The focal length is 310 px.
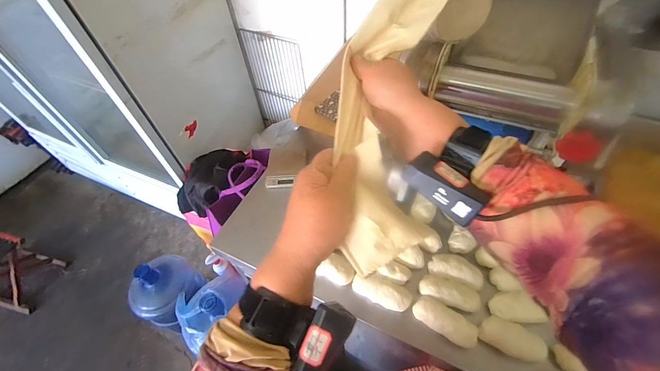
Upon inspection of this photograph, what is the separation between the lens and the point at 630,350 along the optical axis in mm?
187

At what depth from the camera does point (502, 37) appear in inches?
20.34

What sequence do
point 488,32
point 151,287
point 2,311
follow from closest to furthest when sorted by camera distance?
point 488,32, point 151,287, point 2,311

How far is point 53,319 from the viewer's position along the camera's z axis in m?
1.409

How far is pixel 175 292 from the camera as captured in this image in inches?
44.05

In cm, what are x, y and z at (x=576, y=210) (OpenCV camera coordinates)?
(18.5, 1.9, 23.2)

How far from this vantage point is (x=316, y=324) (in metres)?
0.255

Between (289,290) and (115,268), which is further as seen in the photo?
(115,268)

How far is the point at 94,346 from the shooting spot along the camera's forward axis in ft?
4.449

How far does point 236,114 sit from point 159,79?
39.1cm

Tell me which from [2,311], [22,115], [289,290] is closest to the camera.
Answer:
[289,290]

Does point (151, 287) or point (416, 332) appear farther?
point (151, 287)

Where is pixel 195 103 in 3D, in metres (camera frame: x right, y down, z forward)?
(-0.512, -0.311, 1.164)

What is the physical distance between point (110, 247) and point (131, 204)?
331mm

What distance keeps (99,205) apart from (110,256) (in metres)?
0.463

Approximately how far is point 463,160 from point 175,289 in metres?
1.166

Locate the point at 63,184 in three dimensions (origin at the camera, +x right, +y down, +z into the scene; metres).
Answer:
(-1.649, -0.004, 1.869)

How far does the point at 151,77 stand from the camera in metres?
0.975

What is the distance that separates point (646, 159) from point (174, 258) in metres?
1.395

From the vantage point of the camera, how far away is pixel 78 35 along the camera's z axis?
2.532 feet

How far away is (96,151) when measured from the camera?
1452 millimetres

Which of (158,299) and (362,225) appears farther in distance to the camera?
(158,299)

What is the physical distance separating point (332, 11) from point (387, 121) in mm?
851
